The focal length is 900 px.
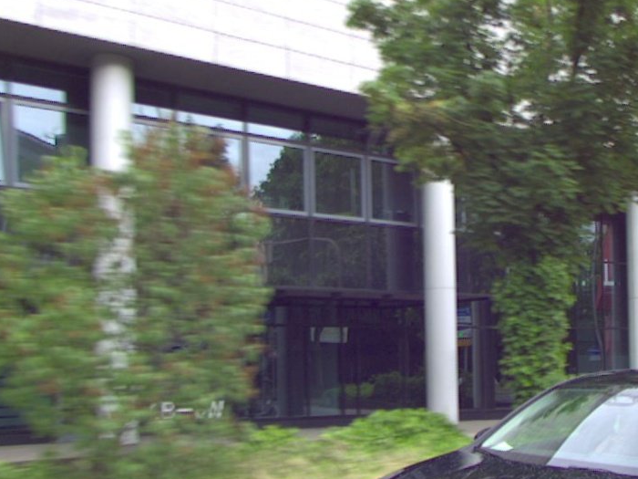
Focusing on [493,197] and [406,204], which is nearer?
[493,197]

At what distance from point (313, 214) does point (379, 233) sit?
1.77 metres

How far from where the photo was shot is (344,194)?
2240cm

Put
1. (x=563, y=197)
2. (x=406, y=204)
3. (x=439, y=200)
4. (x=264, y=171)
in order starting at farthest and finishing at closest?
(x=406, y=204) > (x=264, y=171) > (x=439, y=200) > (x=563, y=197)

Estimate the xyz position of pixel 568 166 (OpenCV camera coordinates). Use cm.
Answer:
(323, -90, 1168)

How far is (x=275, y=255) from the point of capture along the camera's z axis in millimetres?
18111

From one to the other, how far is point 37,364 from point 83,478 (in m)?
1.76

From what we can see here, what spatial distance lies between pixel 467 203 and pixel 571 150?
159 cm

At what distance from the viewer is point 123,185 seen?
7513mm

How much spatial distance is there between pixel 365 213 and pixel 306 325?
3.19m

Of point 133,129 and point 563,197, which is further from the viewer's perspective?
point 563,197

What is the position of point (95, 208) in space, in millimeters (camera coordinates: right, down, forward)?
(-1937, -245, 8073)

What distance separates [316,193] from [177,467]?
46.5 feet

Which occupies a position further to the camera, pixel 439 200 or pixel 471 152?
pixel 439 200

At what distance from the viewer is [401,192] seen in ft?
76.8

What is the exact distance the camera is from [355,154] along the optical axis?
64.0 feet

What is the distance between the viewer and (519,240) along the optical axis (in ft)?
41.1

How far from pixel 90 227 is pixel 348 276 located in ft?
40.0

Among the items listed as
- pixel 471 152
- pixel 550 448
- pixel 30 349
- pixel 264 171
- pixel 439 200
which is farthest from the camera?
pixel 264 171

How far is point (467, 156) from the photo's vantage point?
38.7ft

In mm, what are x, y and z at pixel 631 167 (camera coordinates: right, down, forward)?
(4753, -1054, 13718)

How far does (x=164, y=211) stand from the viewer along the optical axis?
25.5 feet

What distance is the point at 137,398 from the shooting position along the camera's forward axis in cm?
686
